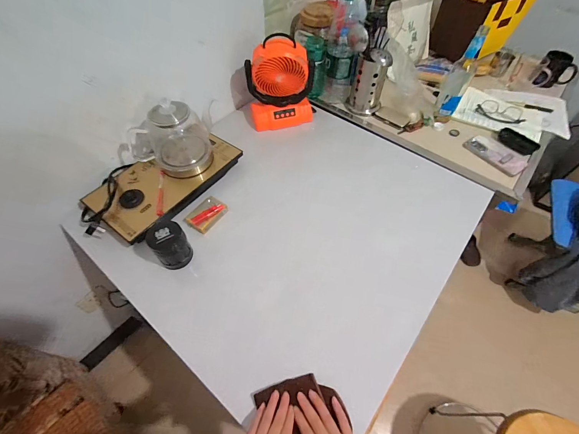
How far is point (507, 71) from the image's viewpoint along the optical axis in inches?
43.41

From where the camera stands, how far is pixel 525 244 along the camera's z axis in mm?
1543

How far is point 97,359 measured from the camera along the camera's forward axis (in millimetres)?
1147

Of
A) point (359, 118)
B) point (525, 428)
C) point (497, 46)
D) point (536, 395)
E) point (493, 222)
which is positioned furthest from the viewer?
point (493, 222)

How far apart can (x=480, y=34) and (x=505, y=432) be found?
1012 millimetres

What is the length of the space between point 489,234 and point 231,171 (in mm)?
1596

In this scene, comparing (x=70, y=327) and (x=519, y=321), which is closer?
(x=70, y=327)

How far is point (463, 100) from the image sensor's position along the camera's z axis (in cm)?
97.5

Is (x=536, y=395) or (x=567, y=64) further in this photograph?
(x=536, y=395)

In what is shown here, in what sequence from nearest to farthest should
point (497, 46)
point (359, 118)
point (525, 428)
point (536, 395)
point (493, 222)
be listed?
point (525, 428), point (359, 118), point (497, 46), point (536, 395), point (493, 222)

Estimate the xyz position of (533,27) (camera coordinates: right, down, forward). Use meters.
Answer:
(1.439, -1.123, 1.683)

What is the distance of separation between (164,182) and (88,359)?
884 mm

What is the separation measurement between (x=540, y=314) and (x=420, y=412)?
78.9 cm

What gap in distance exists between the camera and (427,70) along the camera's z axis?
108.5 centimetres

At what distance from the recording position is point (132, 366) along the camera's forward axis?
1221 millimetres

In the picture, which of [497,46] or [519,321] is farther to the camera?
[519,321]

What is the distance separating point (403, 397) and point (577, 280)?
0.80 metres

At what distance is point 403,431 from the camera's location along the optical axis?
3.464 feet

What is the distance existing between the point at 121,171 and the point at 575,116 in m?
2.23

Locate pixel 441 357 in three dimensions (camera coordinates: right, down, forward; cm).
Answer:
(72.3, 67.2, 136.3)

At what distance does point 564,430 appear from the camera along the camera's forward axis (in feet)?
2.31

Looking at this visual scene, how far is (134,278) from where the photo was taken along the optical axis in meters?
0.64

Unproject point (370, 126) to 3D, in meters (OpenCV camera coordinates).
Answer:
(0.294, -0.331, 1.039)
